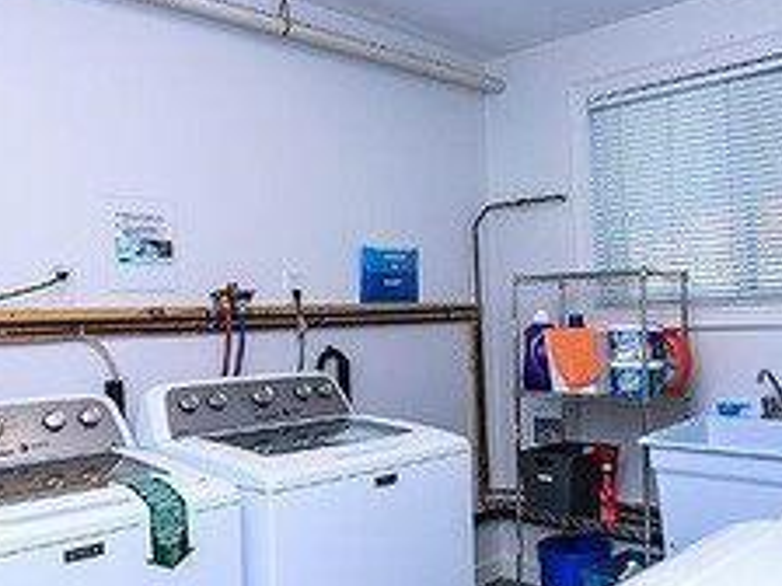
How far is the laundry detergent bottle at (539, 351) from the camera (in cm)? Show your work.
Endpoints: (536, 311), (536, 392)
True span: about 31.0 cm
Span in the image = 392 - 311 = 81 px
Focal length: about 830 px
Depth = focal length * true span / span in the image = 830 * 31.0 / 81 = 317.7 cm
